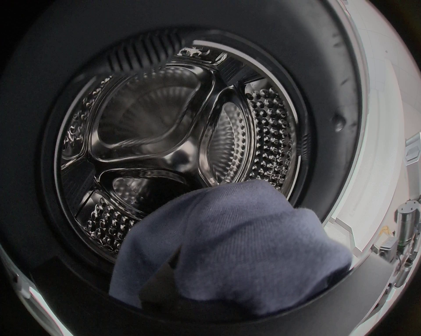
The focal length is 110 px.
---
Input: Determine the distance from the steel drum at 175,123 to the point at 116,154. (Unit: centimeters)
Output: 17.1 centimeters.
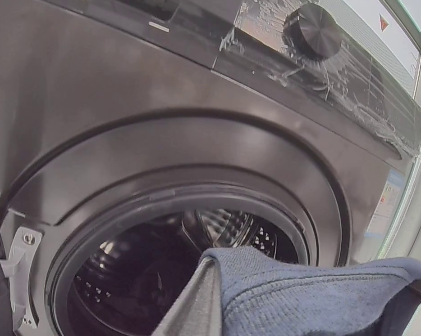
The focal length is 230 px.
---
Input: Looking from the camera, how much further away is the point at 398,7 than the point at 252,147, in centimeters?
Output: 89.3 centimeters.
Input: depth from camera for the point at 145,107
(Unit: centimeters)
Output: 17.6 centimeters.
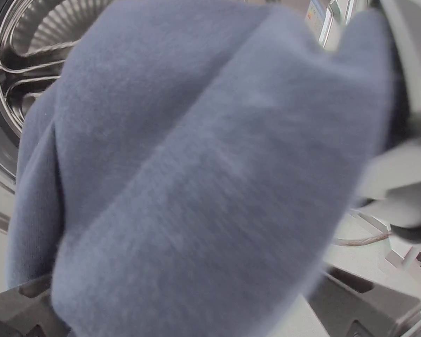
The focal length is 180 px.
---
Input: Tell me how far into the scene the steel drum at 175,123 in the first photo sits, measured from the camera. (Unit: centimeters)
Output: 25.7 centimeters.
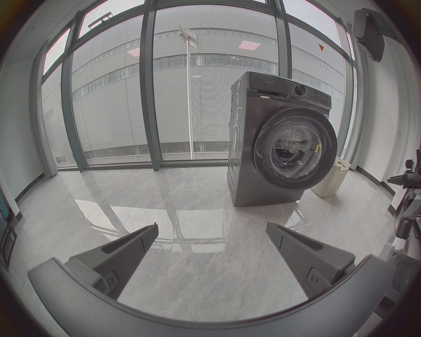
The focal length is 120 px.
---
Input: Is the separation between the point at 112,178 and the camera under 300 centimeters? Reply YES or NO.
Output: YES.
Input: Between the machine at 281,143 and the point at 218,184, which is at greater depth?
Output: The point at 218,184.
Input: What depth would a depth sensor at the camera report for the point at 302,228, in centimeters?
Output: 59.3 centimeters.
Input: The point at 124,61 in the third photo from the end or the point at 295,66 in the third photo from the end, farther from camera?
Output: The point at 295,66 in the third photo from the end.
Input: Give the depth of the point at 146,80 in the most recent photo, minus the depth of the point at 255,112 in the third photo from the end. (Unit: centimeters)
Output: 64.8 centimeters.
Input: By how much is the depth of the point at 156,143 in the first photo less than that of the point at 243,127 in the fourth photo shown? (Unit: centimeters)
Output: 28.3 centimeters.
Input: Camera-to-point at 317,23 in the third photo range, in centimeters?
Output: 24.5 centimeters.
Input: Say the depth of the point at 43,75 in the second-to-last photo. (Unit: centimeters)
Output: 26.8 centimeters.
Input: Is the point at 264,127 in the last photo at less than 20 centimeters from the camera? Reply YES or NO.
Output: NO.
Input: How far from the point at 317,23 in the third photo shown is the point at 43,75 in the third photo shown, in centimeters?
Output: 55.9 centimeters.
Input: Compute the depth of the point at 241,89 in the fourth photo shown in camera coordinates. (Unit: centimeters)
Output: 50.2 centimeters.
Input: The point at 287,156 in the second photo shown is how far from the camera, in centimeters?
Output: 23.3 centimeters.
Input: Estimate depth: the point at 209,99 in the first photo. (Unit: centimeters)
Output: 27.7 centimeters.
